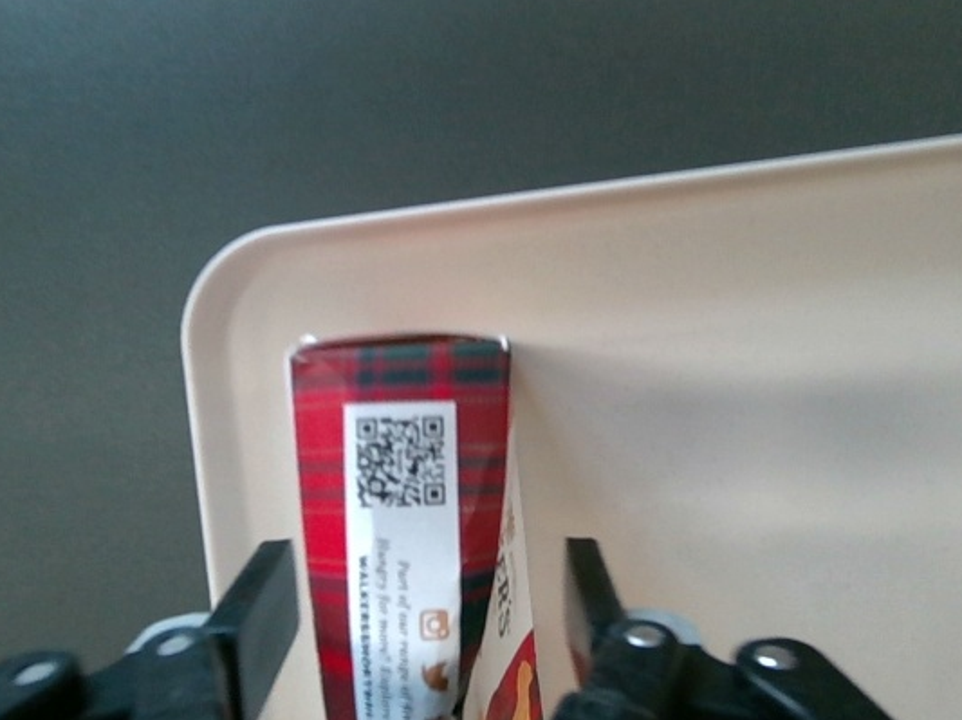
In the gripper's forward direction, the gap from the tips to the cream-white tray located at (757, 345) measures 6.3 centimeters.
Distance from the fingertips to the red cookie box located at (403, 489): 6.1 centimeters.
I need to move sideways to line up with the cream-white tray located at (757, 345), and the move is 10.1 centimeters right.
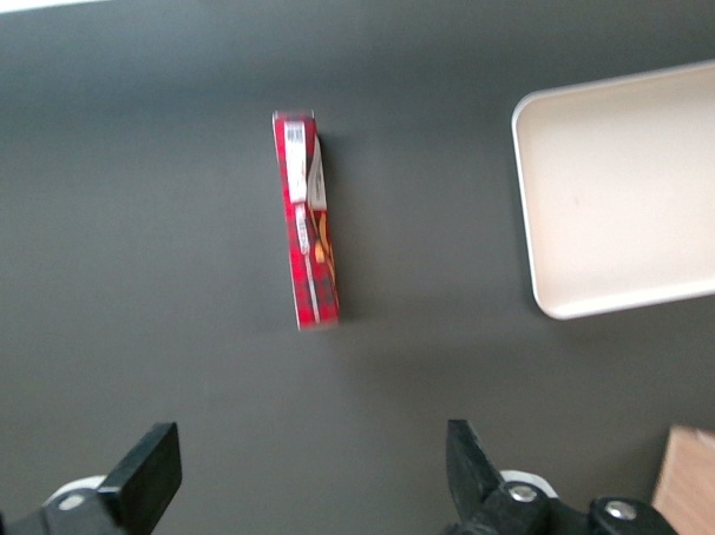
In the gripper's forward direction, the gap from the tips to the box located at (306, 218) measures 29.7 centimeters.
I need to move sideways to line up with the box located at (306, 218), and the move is 2.2 centimeters left.
